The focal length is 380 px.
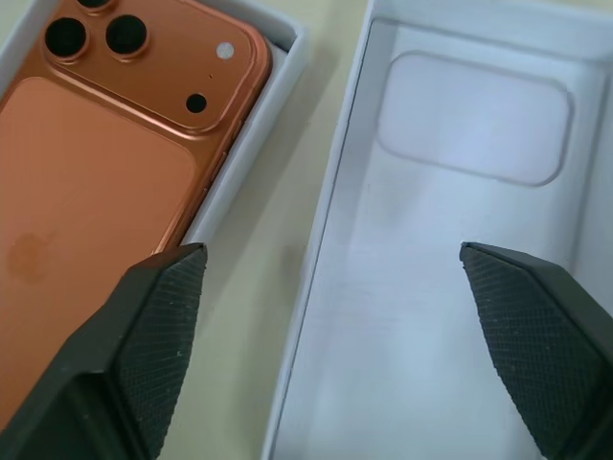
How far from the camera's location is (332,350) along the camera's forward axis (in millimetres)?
151

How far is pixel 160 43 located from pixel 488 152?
0.134 meters

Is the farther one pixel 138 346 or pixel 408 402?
pixel 408 402

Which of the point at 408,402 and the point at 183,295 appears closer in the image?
the point at 183,295

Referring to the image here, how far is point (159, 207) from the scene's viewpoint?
0.128 meters

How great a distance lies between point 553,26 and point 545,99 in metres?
0.028

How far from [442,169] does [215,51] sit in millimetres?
99

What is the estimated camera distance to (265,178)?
0.159 meters

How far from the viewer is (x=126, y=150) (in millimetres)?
131

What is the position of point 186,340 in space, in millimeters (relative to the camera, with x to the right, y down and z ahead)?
(-26, 25, 85)

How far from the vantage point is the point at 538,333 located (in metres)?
0.070

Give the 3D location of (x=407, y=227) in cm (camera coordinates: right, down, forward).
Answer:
(4.3, -0.1, 15.4)

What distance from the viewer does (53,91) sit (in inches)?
5.27

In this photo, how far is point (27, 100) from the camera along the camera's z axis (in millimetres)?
134

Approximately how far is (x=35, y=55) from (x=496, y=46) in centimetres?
18.3

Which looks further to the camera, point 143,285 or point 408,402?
point 408,402

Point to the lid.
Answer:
(459, 315)

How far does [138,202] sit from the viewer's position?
128 mm
